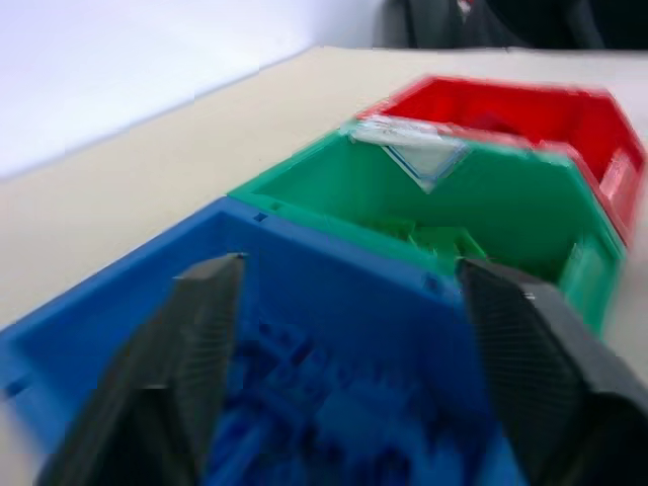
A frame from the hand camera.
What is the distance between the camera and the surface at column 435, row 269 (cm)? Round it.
About 15 centimetres
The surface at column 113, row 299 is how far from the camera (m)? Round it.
About 0.18 metres
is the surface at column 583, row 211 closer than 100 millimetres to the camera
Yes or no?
No
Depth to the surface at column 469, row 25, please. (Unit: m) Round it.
About 0.92 metres
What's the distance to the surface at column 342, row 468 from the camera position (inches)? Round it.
About 6 inches
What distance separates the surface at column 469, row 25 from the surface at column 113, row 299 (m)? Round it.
About 1.01 metres
